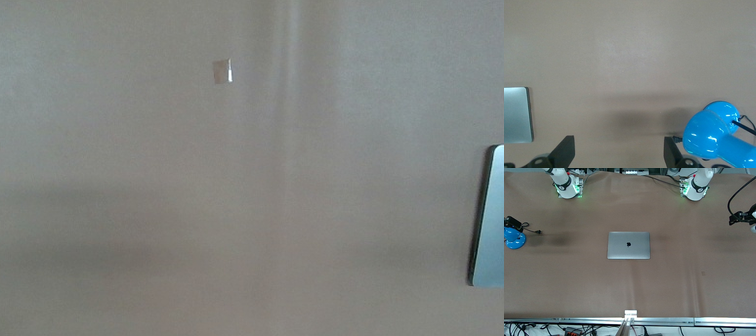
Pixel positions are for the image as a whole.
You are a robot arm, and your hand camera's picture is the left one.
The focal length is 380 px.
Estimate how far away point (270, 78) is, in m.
0.51
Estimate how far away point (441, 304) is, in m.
0.58
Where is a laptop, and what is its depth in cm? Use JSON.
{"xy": [496, 216], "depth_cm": 53.8}
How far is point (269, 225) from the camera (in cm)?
55.5
